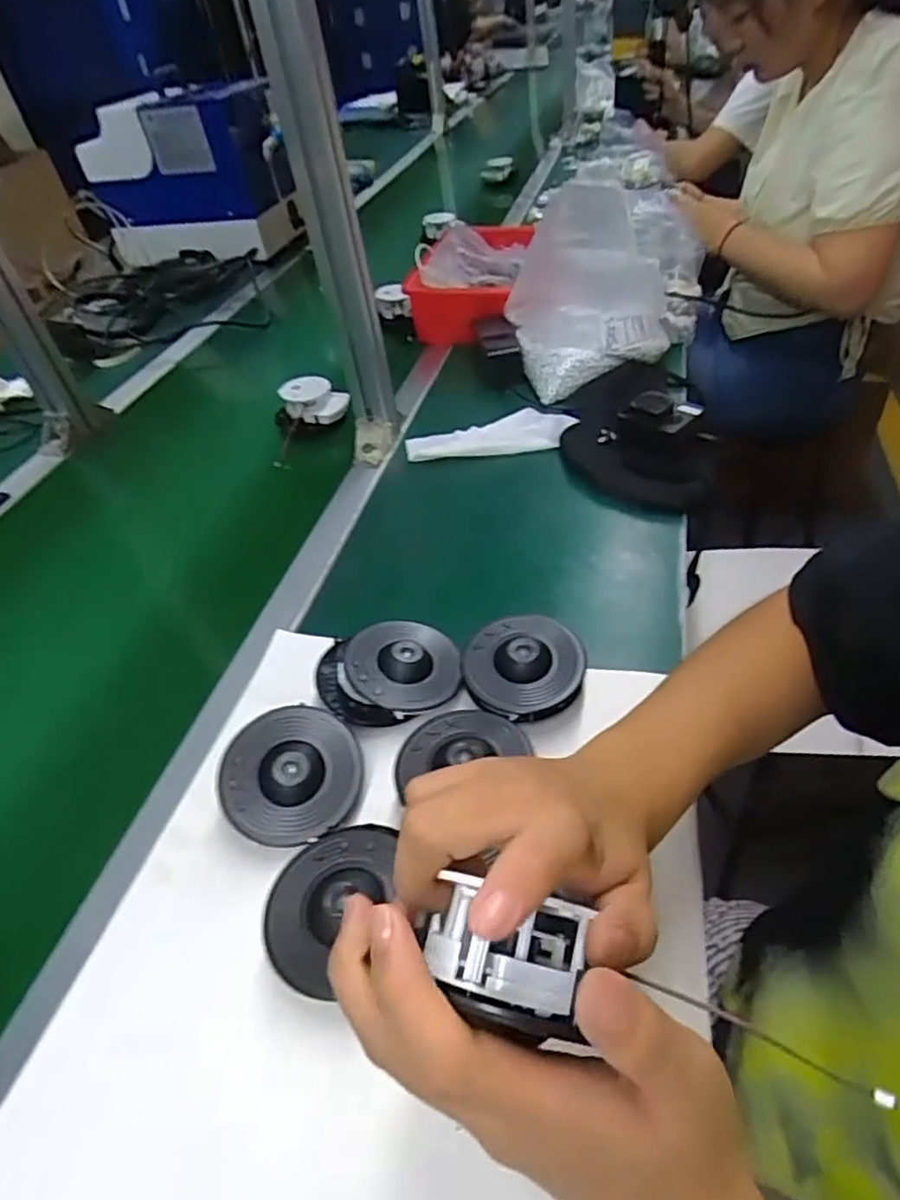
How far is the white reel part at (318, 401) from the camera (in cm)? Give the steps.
Opposite edges: (277, 397), (349, 397)
Actual size ~ 9.4 cm
Size in the image = 349 - 277 = 72 px
Focal length ~ 670 px
Depth = focal length * actual size / size in the image = 670 * 9.4 / 72 = 87.5 cm
